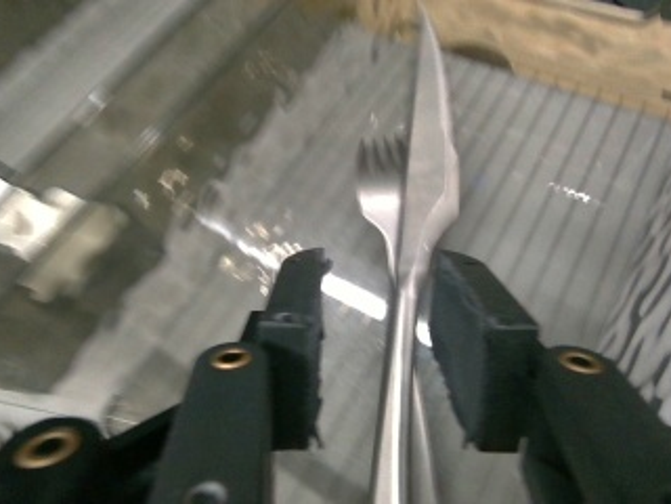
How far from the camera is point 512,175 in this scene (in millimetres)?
205

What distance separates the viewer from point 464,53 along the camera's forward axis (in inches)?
9.48

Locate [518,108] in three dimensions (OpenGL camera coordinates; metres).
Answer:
(0.089, 0.070, -0.221)

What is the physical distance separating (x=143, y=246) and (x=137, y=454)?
0.156m

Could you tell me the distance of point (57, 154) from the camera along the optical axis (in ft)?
0.787

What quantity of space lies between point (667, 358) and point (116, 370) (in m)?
0.185

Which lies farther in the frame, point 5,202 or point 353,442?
point 5,202

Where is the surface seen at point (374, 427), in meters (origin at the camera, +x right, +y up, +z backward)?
(0.014, -0.062, -0.162)

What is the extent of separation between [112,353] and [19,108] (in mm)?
170

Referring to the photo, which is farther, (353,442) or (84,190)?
(84,190)

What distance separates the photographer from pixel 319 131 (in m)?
0.225

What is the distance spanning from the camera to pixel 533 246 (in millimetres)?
188

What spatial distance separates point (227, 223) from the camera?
0.679ft

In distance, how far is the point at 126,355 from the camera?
0.605 ft

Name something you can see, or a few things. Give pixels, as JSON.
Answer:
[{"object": "steel knife", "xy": [433, 166]}, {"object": "fork", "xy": [378, 190]}]

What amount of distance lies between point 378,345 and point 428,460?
4.4 centimetres

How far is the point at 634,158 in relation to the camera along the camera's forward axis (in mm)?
202

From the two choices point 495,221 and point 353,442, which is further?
point 495,221
